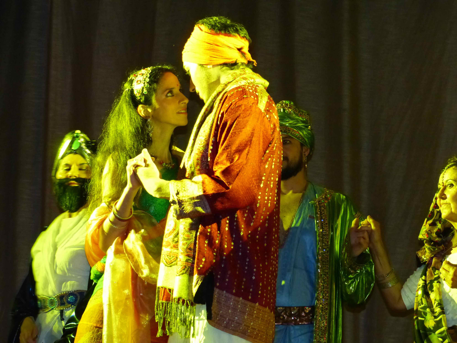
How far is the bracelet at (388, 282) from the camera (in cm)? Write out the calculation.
Opposite edges: (379, 288), (397, 277)
Actual size ≈ 7.4 cm
Size in the image = sqrt((397 - 379)^2 + (288 - 277)^2) = 21 px
Focal length ≈ 1590 px
Distance = focal length * actual size / size in the image = 1590 * 7.4 / 21 = 560.3 cm
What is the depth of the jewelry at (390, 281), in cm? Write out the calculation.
Opposite edges: (379, 288), (397, 277)
Actual size ≈ 7.4 cm
Size in the image = sqrt((397 - 379)^2 + (288 - 277)^2) = 21 px
Distance = focal length * actual size / size in the image = 1590 * 7.4 / 21 = 560.3 cm
